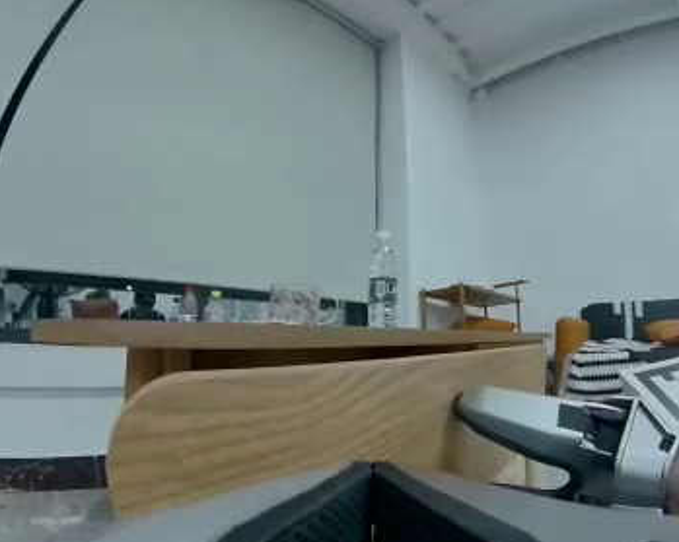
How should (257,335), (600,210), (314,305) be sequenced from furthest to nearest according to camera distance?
(600,210), (314,305), (257,335)

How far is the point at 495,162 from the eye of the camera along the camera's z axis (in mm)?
2315

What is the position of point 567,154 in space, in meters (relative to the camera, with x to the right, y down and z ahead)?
(1.706, -0.974, 1.859)

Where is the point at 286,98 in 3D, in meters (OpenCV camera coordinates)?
(-0.284, -0.912, 1.480)

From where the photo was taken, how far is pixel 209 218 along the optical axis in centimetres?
115.3

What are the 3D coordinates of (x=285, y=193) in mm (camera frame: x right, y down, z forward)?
(-256, -367, 1388)

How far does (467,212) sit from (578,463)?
2.122 m

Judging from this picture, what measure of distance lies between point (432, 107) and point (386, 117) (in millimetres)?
421

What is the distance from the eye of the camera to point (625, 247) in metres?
1.466

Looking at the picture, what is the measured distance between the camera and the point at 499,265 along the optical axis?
2146mm

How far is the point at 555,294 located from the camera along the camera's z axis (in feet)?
5.854

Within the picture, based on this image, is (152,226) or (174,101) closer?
(152,226)

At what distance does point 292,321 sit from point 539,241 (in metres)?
2.163

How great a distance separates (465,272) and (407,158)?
830 mm

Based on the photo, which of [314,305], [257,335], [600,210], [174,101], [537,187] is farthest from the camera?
[537,187]

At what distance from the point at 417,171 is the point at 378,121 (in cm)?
50.0

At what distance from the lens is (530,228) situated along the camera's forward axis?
200.8 cm

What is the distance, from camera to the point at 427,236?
165.6cm

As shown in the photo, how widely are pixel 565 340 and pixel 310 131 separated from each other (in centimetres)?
169.1

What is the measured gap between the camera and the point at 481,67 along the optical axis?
93.74 inches

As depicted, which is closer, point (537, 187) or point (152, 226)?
point (152, 226)

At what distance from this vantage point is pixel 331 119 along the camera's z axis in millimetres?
1650

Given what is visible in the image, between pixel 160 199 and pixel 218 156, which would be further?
pixel 218 156
